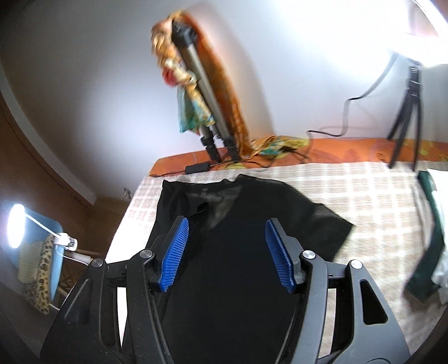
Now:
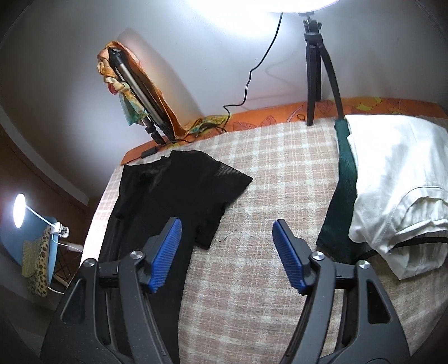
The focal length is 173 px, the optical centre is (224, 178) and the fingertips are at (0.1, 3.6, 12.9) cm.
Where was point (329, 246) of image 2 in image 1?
[415, 289]
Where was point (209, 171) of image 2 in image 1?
[302, 212]
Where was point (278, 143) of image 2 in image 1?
[369, 186]
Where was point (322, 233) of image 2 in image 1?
[412, 279]
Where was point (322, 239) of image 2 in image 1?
[411, 284]
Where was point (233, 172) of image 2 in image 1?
[333, 217]
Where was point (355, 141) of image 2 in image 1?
[441, 199]
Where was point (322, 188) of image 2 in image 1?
[408, 237]
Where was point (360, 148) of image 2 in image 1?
[445, 207]
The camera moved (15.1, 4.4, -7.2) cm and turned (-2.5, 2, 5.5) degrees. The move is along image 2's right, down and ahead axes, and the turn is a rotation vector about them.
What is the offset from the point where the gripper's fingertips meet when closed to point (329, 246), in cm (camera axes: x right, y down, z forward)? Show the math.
Match in image 1: (415, 289)
Lens distortion: too large to triangulate
Depth by eye ≈ 15.5 cm
Right of the camera ≈ 11.7 cm
Down from the camera ≈ 7.6 cm
Offset = (right, down, depth) - fingertips = (11.7, 7.6, 15.5) - (0.1, 3.6, 12.9) = (11.6, 4.0, 2.6) cm
Would the fingertips close on that exact spot? no
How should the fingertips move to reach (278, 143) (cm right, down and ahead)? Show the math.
Match in image 1: (369, 186)
Lens distortion: too large to triangulate
Depth by eye ≈ 30.7 cm
Right of the camera ≈ 10.1 cm
Down from the camera ≈ -6.4 cm
Offset = (right, down, depth) - fingertips = (10.1, -6.4, 30.7) - (0.1, 3.6, 12.9) = (10.0, -10.0, 17.8) cm
Would the fingertips close on that exact spot? no
